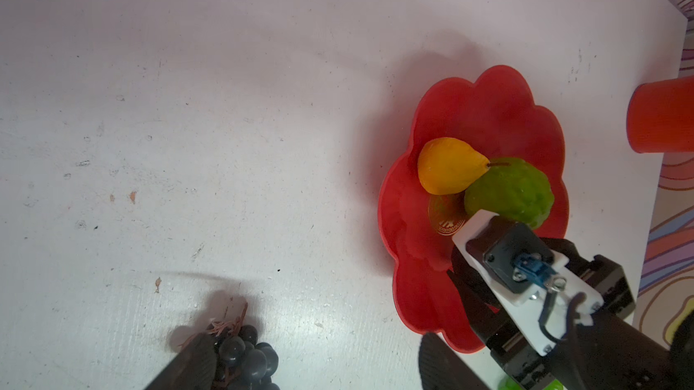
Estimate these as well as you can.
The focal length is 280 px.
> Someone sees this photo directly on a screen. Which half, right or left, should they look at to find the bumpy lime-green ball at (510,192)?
right
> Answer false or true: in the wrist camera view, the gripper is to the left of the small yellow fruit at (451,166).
true
